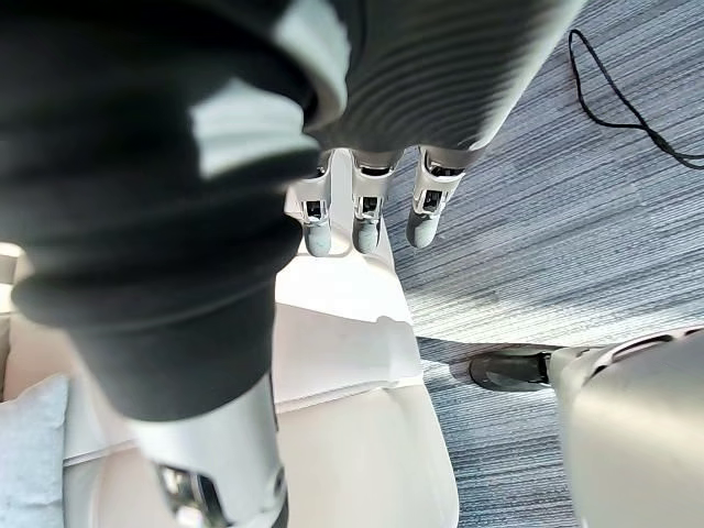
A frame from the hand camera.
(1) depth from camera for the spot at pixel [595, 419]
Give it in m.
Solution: 0.168 m
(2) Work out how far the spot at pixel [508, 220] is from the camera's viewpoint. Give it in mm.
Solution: 572 mm
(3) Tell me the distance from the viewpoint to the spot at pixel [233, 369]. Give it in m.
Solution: 0.062 m
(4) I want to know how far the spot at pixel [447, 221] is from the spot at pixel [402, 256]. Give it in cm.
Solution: 10.6 cm
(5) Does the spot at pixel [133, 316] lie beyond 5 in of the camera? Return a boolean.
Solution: false
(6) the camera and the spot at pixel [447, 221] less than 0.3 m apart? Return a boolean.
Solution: false
